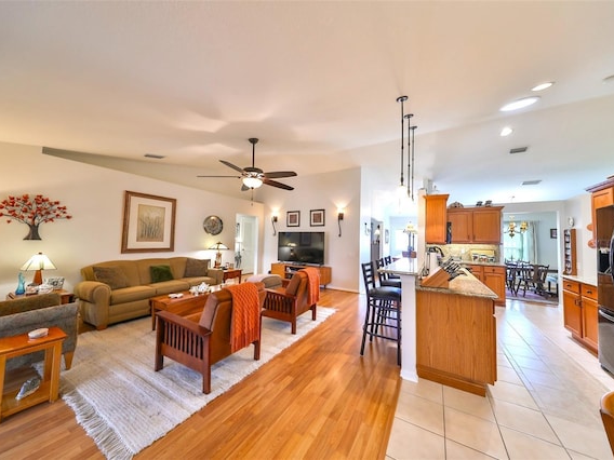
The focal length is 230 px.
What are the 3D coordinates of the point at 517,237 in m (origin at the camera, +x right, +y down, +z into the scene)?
(8.49, 0.28, 9.18)

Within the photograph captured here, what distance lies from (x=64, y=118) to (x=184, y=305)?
2.62 m

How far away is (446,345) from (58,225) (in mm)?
5802

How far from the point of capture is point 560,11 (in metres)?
1.57

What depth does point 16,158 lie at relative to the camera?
11.2 feet

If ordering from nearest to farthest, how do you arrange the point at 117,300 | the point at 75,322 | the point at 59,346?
the point at 59,346, the point at 75,322, the point at 117,300

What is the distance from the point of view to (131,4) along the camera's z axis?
4.60ft

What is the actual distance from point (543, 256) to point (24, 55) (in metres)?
13.2

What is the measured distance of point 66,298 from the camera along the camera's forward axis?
10.5ft

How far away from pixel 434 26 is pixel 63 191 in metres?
5.51

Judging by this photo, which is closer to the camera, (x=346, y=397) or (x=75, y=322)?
(x=346, y=397)

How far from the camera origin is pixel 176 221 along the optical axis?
18.1 ft

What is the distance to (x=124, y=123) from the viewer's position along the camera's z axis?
296 cm

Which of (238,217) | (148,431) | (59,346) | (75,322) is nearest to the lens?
(148,431)

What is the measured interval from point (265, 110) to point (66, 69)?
5.72ft

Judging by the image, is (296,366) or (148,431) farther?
(296,366)

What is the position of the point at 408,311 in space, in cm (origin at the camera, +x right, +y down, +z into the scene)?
(104, 84, 235)

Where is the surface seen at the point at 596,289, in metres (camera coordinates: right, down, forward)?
(3.35, 0.69, 2.63)

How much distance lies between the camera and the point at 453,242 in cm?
562

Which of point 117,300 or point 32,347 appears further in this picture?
point 117,300

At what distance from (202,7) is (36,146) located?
413 cm

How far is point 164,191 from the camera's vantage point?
5294mm

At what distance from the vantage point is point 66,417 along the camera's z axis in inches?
69.0
